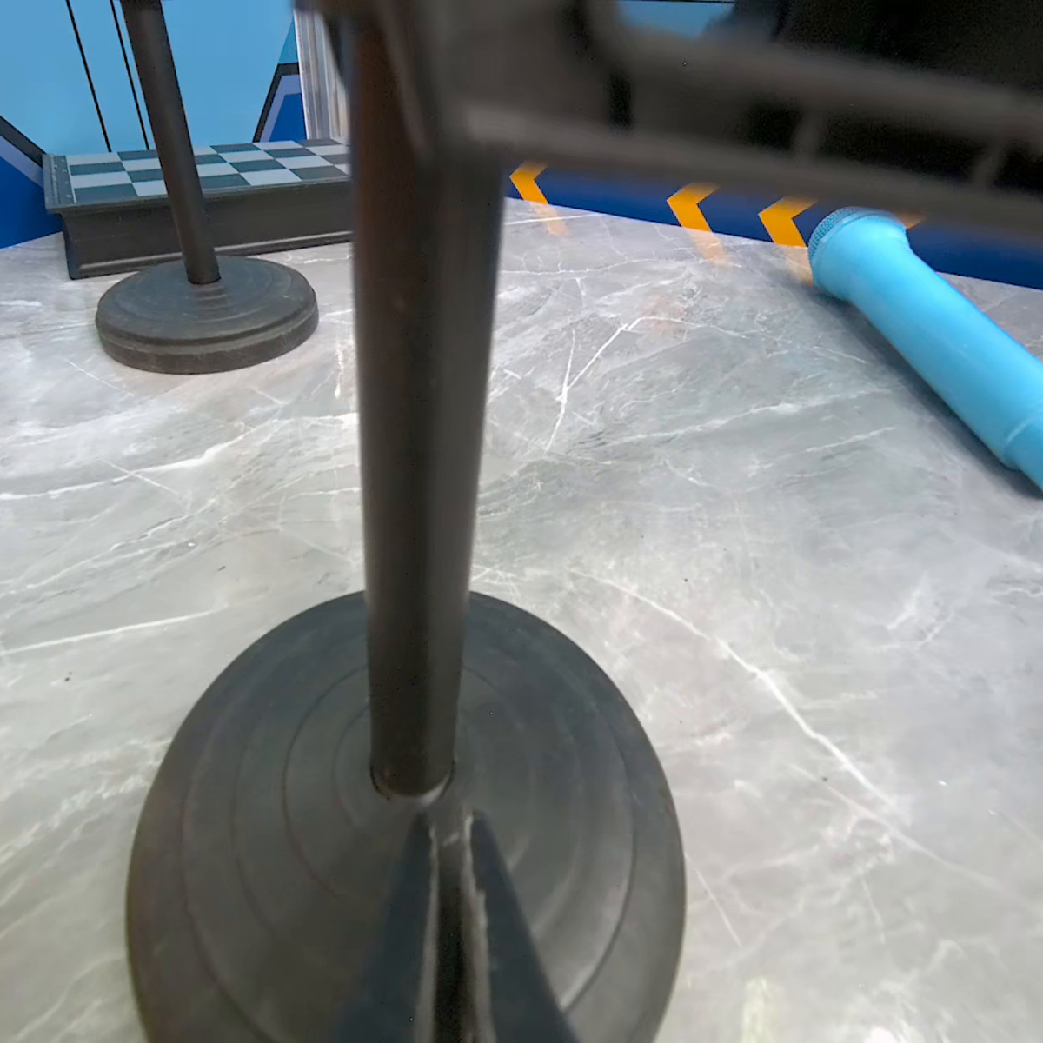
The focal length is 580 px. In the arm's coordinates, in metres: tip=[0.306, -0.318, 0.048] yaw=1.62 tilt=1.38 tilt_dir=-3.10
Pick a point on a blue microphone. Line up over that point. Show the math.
Blue microphone: pixel (963, 351)
Spot straight below the gripper: (447, 933)
Error right in the image ≈ 0.233 m
Error up in the image ≈ 0.206 m
Image right, in the arm's axes = (cos(yaw), sin(yaw)) = (cos(1.62), sin(1.62)) = (-0.049, 0.999)
Image up, in the arm's axes = (-sin(yaw), cos(yaw)) = (-0.999, -0.049)
Move = error right × image right + error up × image up = 0.233 × (-0.049, 0.999) + 0.206 × (-0.999, -0.049) = (-0.217, 0.223) m
Goal = tip + move = (0.306, -0.318) + (-0.217, 0.223) = (0.089, -0.095) m
Distance to move = √((-0.217)² + 0.223²) = 0.311 m
Lined up before the move (within 0.02 m)? 0.311 ≥ 0.02, so no
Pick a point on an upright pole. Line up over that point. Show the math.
Upright pole: pixel (422, 433)
Spot straight below the gripper: (447, 933)
Error right in the image ≈ -0.005 m
Error up in the image ≈ 0.013 m
Image right, in the arm's axes = (cos(yaw), sin(yaw)) = (cos(1.62), sin(1.62)) = (-0.049, 0.999)
Image up, in the arm's axes = (-sin(yaw), cos(yaw)) = (-0.999, -0.049)
Move = error right × image right + error up × image up = -0.005 × (-0.049, 0.999) + 0.013 × (-0.999, -0.049) = (-0.013, -0.006) m
Goal = tip + move = (0.306, -0.318) + (-0.013, -0.006) = (0.293, -0.324) m
Distance to move = √((-0.013)² + (-0.006)²) = 0.014 m
Lined up before the move (within 0.02 m)? 0.014 < 0.02, so yes
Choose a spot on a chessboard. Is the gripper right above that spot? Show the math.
Chessboard: pixel (261, 176)
Spot straight below the gripper: (447, 933)
Error right in the image ≈ -0.135 m
Error up in the image ≈ 0.417 m
Image right, in the arm's axes = (cos(yaw), sin(yaw)) = (cos(1.62), sin(1.62)) = (-0.049, 0.999)
Image up, in the arm's axes = (-sin(yaw), cos(yaw)) = (-0.999, -0.049)
Move = error right × image right + error up × image up = -0.135 × (-0.049, 0.999) + 0.417 × (-0.999, -0.049) = (-0.410, -0.155) m
Goal = tip + move = (0.306, -0.318) + (-0.410, -0.155) = (-0.104, -0.473) m
Distance to move = √((-0.410)² + (-0.155)²) = 0.438 m
Lined up (within 0.02 m)? 0.438 ≥ 0.02, so no
